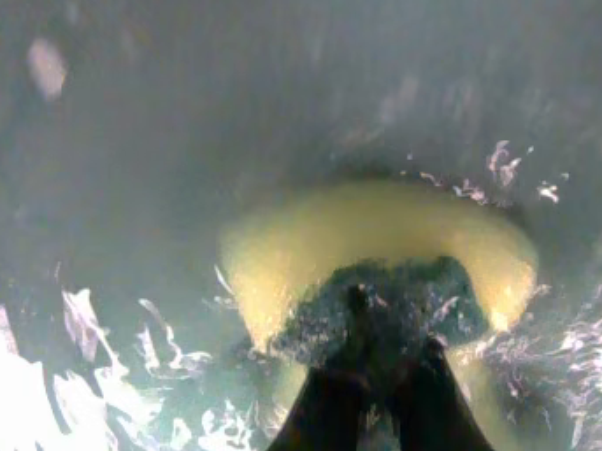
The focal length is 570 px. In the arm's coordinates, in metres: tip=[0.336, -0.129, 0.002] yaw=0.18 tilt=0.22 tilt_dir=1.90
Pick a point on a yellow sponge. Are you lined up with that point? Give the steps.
Yellow sponge: pixel (376, 248)
Spot straight below the gripper: (382, 339)
Gap right in the image ≈ 0.000 m
Gap up in the image ≈ 0.020 m
Image right, in the arm's axes = (cos(yaw), sin(yaw)) = (cos(0.18), sin(0.18)) = (0.984, 0.179)
Image up, in the arm's axes = (-sin(yaw), cos(yaw)) = (-0.179, 0.984)
Move = gap right × image right + gap up × image up = 0.000 × (0.984, 0.179) + 0.020 × (-0.179, 0.984) = (-0.004, 0.020) m
Goal = tip + move = (0.336, -0.129) + (-0.004, 0.020) = (0.332, -0.109) m
Length of the move = √((-0.004)² + 0.020²) = 0.02040 m
Lined up (within 0.02 m)? 0.02040 ≥ 0.02, so no
